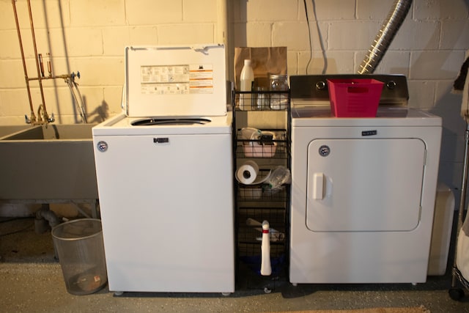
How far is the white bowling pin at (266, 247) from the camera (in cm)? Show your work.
Edge pixels: (266, 220), (266, 275)
Real size ≈ 26.3 cm
Apparent size = 275 - 220 = 55 px
Focal length ≈ 400 px
Distance = focal length * real size / apparent size = 400 * 26.3 / 55 = 191.3 cm
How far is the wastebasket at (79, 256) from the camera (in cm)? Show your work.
Edge pixels: (74, 219), (86, 295)
Real size ≈ 39.1 cm
Apparent size = sqrt((86 - 74)^2 + (295 - 219)^2) = 77 px
Distance = focal length * real size / apparent size = 400 * 39.1 / 77 = 203.1 cm
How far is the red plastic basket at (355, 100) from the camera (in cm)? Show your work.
Edge pixels: (327, 86), (383, 86)
Real size ≈ 25.5 cm
Apparent size = 383 - 327 = 56 px
Distance = focal length * real size / apparent size = 400 * 25.5 / 56 = 182.1 cm
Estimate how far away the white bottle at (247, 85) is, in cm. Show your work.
Edge pixels: (247, 59), (246, 110)
Real size ≈ 25.6 cm
Apparent size = sqrt((247 - 246)^2 + (110 - 59)^2) = 51 px
Distance = focal length * real size / apparent size = 400 * 25.6 / 51 = 200.8 cm
